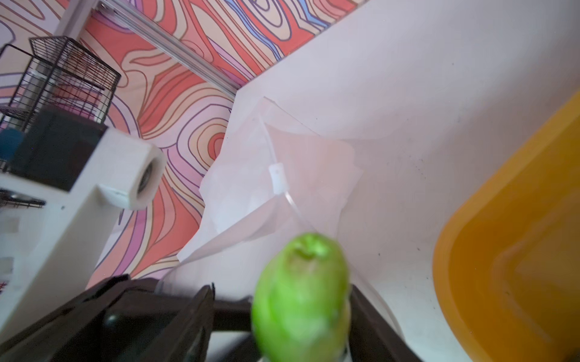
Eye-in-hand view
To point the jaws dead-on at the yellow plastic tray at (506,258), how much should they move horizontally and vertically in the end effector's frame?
Right 16.2 centimetres and down 2.4 centimetres
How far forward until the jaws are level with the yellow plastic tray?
About 4.6 centimetres
